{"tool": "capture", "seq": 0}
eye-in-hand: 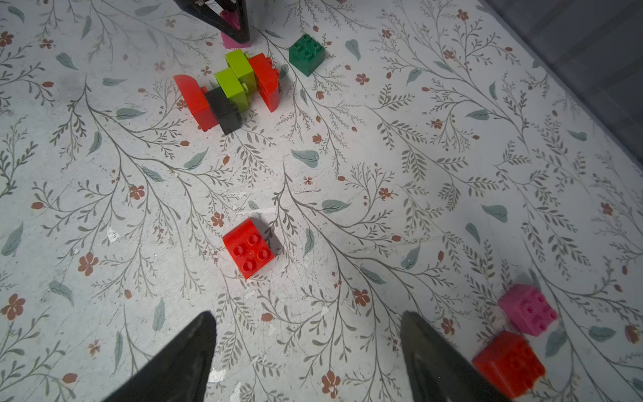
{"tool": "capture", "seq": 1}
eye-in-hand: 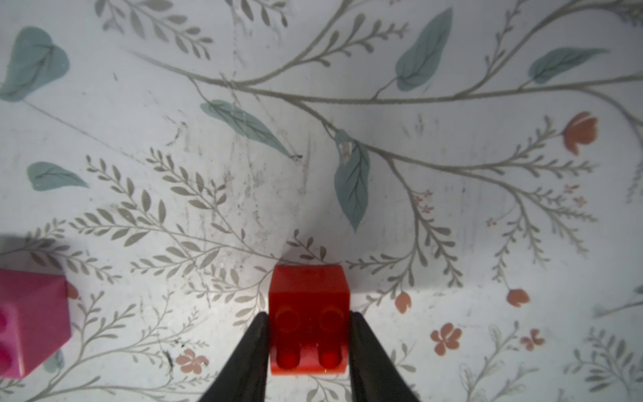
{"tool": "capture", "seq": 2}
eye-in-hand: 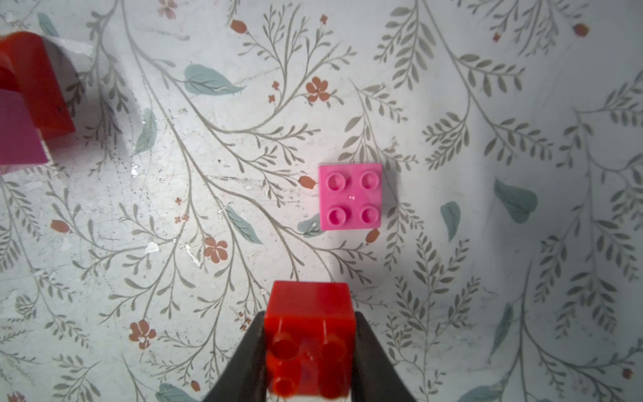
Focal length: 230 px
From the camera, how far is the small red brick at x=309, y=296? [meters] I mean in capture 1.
0.086 m
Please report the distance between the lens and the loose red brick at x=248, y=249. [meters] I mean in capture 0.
0.211 m
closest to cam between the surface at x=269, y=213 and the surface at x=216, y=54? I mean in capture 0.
the surface at x=269, y=213
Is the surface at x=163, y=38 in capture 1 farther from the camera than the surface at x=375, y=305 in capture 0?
no
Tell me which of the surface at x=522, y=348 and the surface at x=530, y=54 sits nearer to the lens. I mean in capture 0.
the surface at x=522, y=348
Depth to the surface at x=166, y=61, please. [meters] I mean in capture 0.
0.274 m
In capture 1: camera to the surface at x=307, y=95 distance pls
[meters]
0.089 m
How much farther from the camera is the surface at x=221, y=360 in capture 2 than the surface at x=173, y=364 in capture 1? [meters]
0.040 m
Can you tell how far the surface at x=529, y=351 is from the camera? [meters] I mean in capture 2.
0.151 m
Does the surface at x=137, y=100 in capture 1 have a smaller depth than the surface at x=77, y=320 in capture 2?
yes
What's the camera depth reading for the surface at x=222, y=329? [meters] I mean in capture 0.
0.210 m
